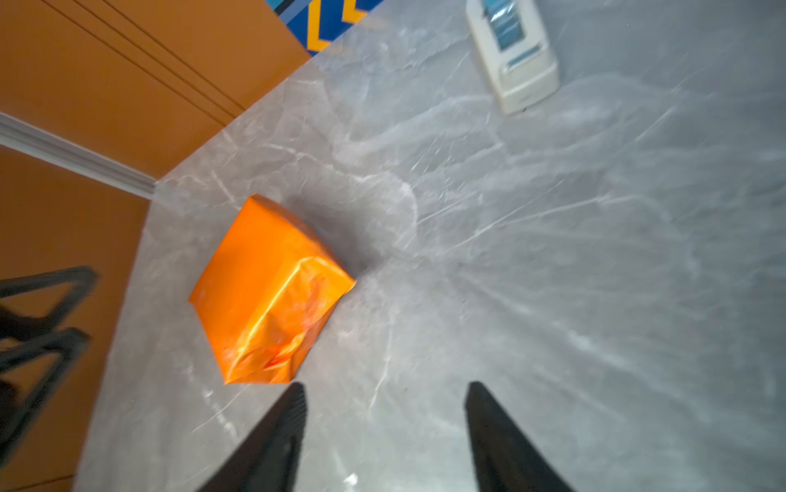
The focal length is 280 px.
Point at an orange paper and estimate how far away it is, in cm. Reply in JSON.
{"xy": [274, 281], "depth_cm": 25.1}
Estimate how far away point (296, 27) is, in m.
0.491
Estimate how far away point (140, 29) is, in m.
0.475
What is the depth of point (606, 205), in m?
0.208
